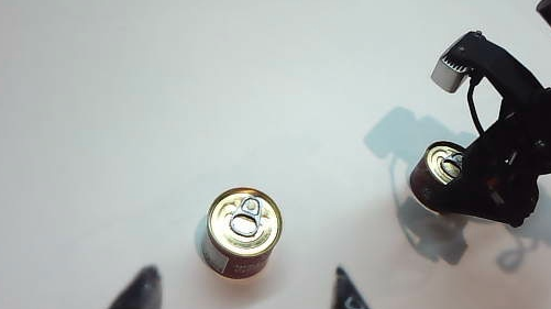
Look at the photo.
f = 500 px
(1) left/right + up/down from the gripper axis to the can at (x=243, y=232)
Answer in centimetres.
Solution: 2.8 cm left and 17.9 cm down
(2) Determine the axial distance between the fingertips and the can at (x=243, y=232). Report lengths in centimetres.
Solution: ~19.1 cm
